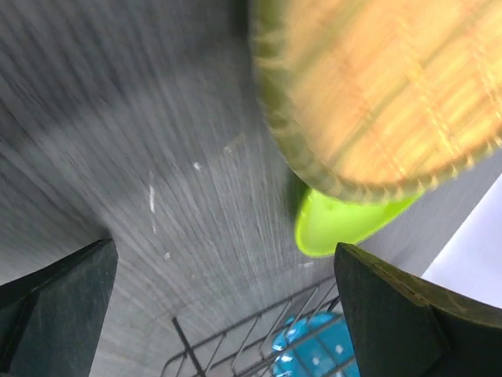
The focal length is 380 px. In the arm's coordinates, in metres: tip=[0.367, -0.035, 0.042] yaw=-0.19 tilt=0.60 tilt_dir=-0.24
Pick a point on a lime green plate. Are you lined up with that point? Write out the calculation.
Lime green plate: at (333, 221)
Where the gripper would land if it went straight down: (189, 206)
Gap right in the picture: about 0.091 m
Gap up in the picture: about -0.063 m
Picture right, in the arm's axes = (cos(yaw), sin(yaw)) = (cos(-0.19), sin(-0.19)) = (0.982, -0.189)
Picture up, in the arm's axes = (-sin(yaw), cos(yaw)) = (0.189, 0.982)
Move = gap right * picture right + gap up * picture up = 0.091 * (0.982, -0.189) + (-0.063) * (0.189, 0.982) = (0.077, -0.079) m
New position = tip + move = (0.367, -0.035) + (0.077, -0.079) = (0.444, -0.114) m
Length of the move = sqrt(0.077^2 + (-0.079)^2) = 0.110 m
Lined up (within 0.02 m)? 0.110 >= 0.02, so no
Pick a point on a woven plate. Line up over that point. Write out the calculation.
Woven plate: at (405, 77)
Where the gripper would land if it went straight down: (189, 206)
Gap right in the picture: about 0.085 m
Gap up in the picture: about 0.047 m
Picture right, in the arm's axes = (cos(yaw), sin(yaw)) = (cos(-0.19), sin(-0.19)) = (0.982, -0.189)
Picture up, in the arm's axes = (-sin(yaw), cos(yaw)) = (0.189, 0.982)
Move = gap right * picture right + gap up * picture up = 0.085 * (0.982, -0.189) + 0.047 * (0.189, 0.982) = (0.092, 0.030) m
New position = tip + move = (0.367, -0.035) + (0.092, 0.030) = (0.459, -0.005) m
Length of the move = sqrt(0.092^2 + 0.030^2) = 0.097 m
Already lined up (within 0.02 m)? 0.097 >= 0.02, so no
